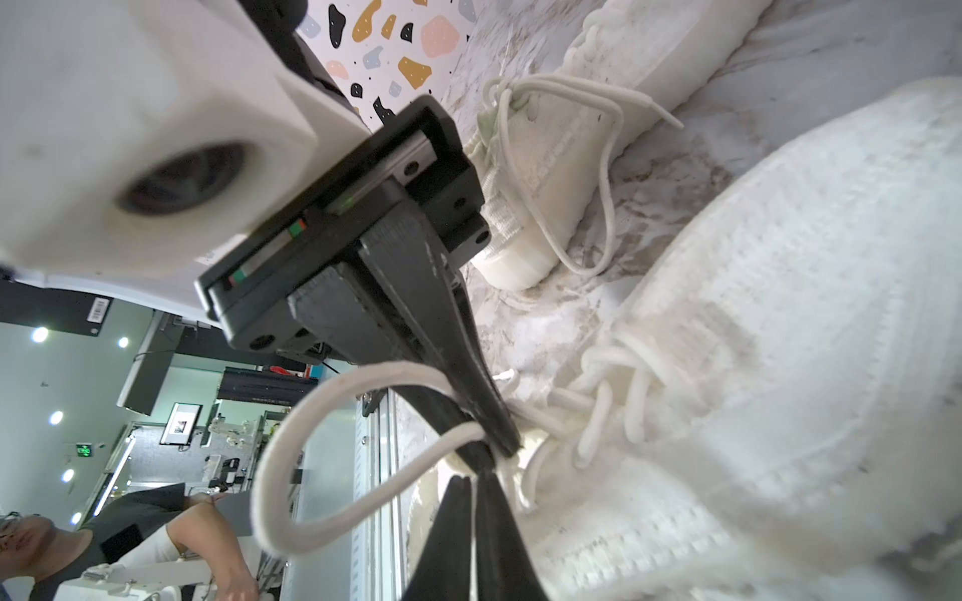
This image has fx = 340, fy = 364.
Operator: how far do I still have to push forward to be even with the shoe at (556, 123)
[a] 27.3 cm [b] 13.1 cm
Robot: b
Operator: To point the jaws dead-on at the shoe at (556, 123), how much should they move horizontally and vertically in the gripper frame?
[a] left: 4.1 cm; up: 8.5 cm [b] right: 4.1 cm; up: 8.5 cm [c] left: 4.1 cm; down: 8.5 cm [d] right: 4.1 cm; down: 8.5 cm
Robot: b
